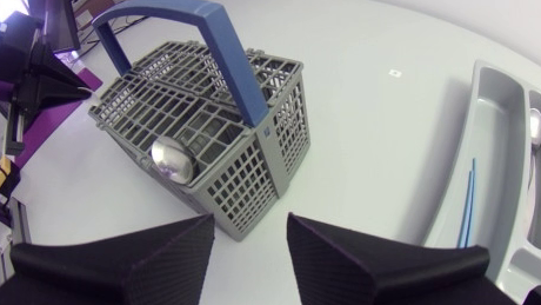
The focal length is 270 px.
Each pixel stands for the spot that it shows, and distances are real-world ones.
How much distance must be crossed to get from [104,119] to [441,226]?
0.340 metres

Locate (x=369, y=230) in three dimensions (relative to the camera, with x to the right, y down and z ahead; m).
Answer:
(0.099, 0.077, 0.245)

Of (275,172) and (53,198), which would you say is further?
(53,198)

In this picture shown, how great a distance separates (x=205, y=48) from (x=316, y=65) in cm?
20.2

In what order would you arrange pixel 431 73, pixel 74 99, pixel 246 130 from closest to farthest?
1. pixel 246 130
2. pixel 74 99
3. pixel 431 73

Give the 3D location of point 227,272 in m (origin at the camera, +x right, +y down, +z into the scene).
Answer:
(-0.042, 0.120, 0.247)

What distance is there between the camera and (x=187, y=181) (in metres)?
0.178

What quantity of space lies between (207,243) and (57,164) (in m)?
0.510

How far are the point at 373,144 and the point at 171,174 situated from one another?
234mm

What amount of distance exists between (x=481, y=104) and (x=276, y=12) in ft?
1.584

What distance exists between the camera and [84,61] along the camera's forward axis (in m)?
0.749

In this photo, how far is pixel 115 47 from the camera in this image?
26.3cm

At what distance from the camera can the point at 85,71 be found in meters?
0.677

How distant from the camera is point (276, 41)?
0.488 m

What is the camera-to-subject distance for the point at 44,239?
12.27 inches

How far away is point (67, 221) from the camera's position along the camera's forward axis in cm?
32.6

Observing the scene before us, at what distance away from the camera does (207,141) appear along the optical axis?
0.641ft

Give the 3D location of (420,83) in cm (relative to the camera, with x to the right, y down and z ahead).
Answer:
(22.7, -10.3, 34.9)

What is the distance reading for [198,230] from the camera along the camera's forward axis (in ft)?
0.330

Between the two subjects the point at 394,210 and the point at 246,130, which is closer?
the point at 246,130

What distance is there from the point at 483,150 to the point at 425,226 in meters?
0.139

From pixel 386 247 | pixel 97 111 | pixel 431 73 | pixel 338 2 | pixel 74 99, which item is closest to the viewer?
pixel 386 247

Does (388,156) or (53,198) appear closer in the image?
(388,156)
